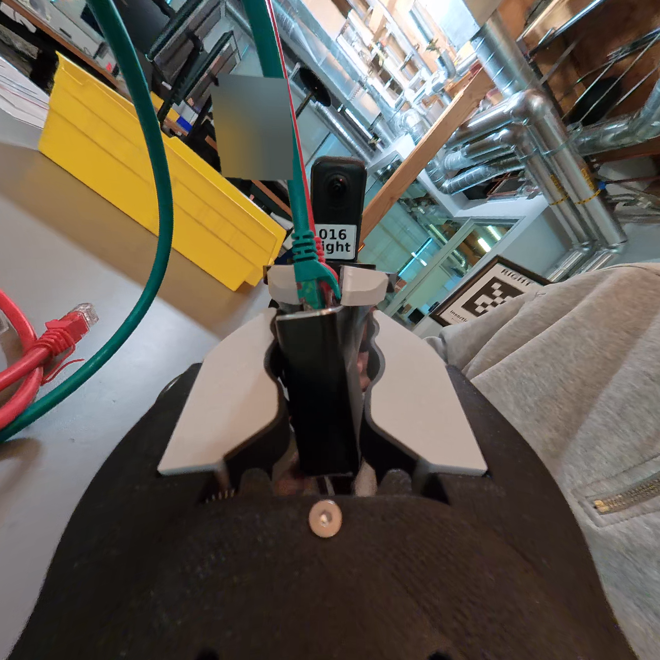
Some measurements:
Give me the direct distance from the point at <199, 10> to the red plug at <71, 318>. Answer in cm. No need to be exact.
Answer: 118
distance camera the grey sleeve at <535, 393>
Answer in cm. No need to be exact.
Answer: 26
please estimate depth for the black switch at <321, 393>
Answer in cm. No need to be exact.
Answer: 10
What is the true 3D distance from the point at <609, 172> to the green plug at <307, 282>, in cm? No need to be exact.
Answer: 376
